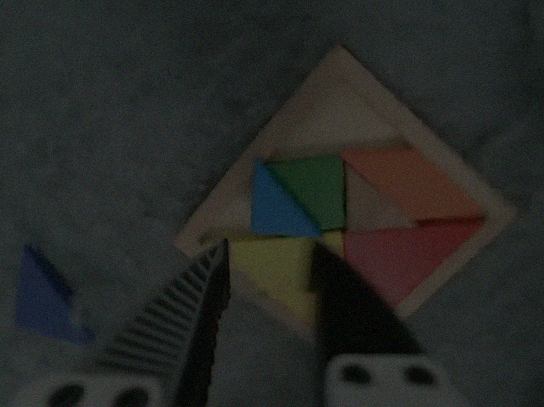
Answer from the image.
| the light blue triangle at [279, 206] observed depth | 17.2 cm |
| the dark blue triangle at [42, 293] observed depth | 20.1 cm |
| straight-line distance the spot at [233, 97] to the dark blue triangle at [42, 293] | 14.2 cm |
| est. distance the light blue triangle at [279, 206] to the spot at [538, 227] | 13.4 cm |
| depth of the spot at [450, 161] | 17.6 cm |
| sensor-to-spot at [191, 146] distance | 18.4 cm |
